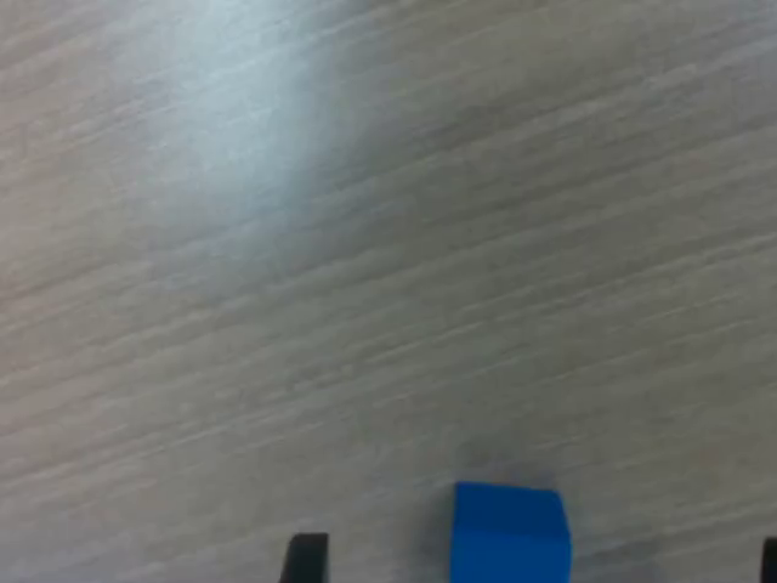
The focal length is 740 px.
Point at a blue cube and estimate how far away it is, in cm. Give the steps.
Position in the image: (511, 531)
Edge pixels: (453, 532), (568, 532)
Apparent size = 568 − 453 = 115 px
Real size ≈ 2.5 cm
Depth = focal length × real size / apparent size = 740 × 2.5 / 115 = 16.1 cm
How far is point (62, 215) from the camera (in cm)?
19.4
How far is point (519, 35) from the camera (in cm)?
17.3
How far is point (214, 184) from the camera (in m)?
0.187
